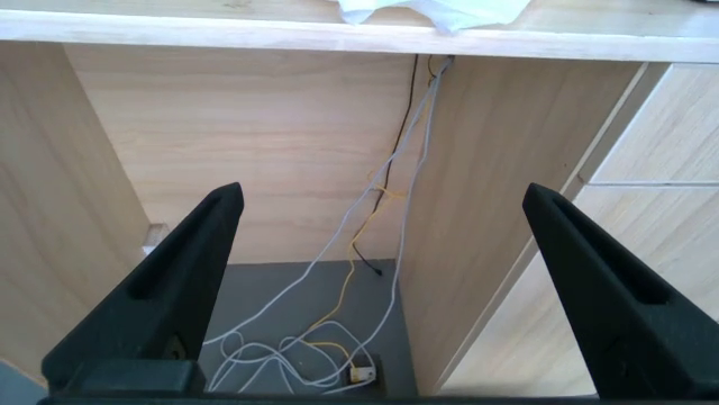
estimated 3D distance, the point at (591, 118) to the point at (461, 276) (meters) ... 0.388
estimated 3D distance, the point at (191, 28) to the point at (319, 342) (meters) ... 0.945
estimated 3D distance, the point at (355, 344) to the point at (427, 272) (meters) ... 0.335
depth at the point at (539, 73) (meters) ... 0.444
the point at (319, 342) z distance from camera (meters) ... 1.054
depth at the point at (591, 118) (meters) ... 0.365
